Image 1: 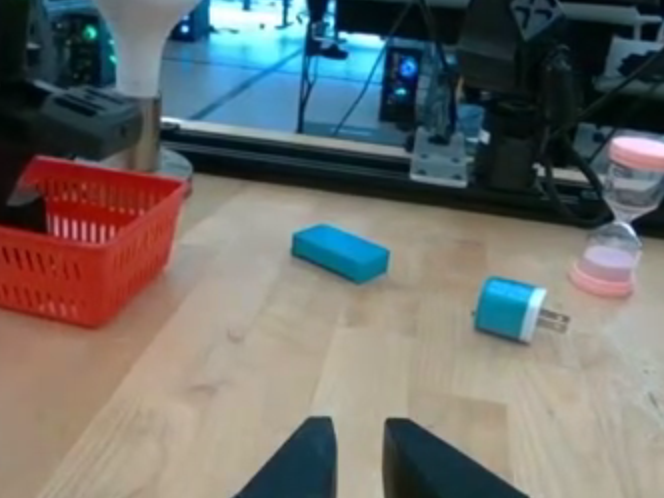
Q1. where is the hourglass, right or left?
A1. right

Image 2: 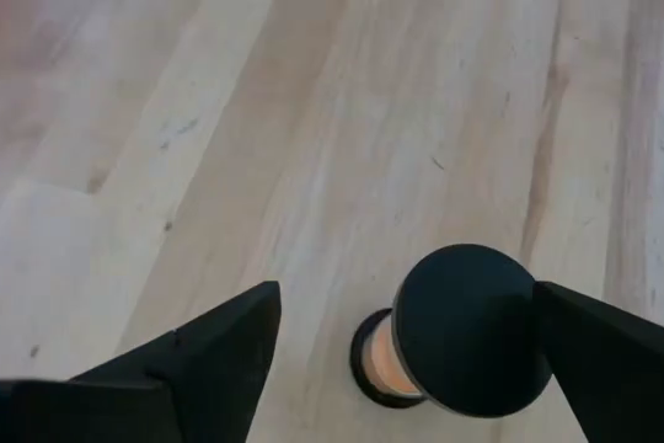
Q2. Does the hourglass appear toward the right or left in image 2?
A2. right

